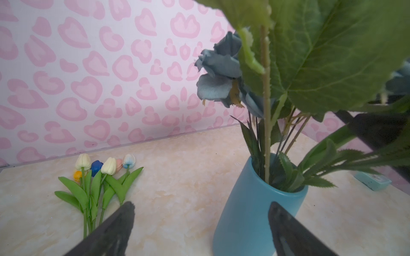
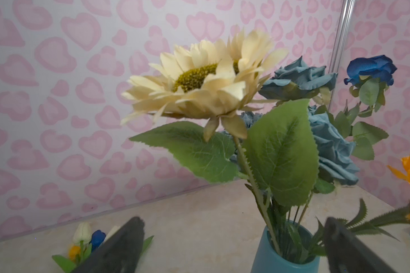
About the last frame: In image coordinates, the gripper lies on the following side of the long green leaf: left.
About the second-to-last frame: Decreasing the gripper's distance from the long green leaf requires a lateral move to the left.
